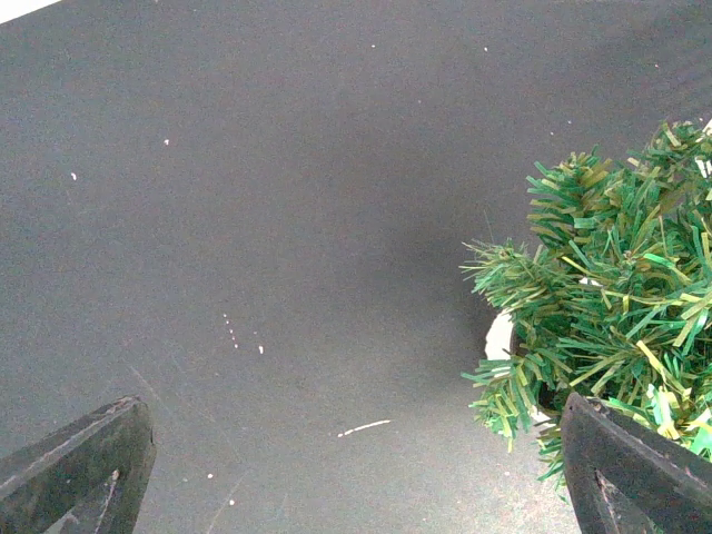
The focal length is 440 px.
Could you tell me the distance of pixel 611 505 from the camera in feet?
0.261

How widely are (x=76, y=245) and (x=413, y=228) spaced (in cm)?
28.8

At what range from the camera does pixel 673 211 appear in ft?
0.529

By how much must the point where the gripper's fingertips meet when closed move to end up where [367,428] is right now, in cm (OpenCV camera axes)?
(0.7, 9.1, 24.4)

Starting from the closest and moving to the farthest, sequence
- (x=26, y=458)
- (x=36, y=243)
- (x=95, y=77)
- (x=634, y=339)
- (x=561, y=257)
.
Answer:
(x=26, y=458)
(x=634, y=339)
(x=561, y=257)
(x=36, y=243)
(x=95, y=77)

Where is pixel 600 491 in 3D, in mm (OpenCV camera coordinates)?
(46, 42, 81)

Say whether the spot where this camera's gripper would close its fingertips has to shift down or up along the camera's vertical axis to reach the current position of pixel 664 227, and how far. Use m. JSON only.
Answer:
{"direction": "up", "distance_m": 0.047}

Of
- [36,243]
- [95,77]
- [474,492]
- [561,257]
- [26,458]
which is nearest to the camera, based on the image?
[26,458]

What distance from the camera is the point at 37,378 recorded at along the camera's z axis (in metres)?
0.346

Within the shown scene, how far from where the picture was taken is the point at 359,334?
355 mm

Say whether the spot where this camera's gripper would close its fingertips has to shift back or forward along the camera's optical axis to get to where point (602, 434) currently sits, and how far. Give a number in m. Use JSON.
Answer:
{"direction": "back", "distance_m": 0.017}

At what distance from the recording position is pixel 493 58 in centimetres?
40.9

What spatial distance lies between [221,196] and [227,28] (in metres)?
0.170

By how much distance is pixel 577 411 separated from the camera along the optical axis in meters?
0.088

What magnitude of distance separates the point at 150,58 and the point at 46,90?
9.9cm

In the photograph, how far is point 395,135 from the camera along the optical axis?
1.284ft

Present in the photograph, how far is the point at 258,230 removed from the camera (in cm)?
37.2

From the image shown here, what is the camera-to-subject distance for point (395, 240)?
371mm

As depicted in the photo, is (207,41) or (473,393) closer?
(473,393)

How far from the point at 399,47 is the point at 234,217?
0.223 meters

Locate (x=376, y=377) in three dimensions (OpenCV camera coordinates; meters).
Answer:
(0.015, 0.086, 0.348)

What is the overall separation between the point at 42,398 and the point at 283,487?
20.4 centimetres

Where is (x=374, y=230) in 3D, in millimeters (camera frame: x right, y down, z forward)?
(14, -33, 373)

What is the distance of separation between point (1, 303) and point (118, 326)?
0.334 feet

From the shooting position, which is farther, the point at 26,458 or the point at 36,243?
the point at 36,243

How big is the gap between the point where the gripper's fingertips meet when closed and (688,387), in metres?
0.089

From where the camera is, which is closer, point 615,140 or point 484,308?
point 484,308
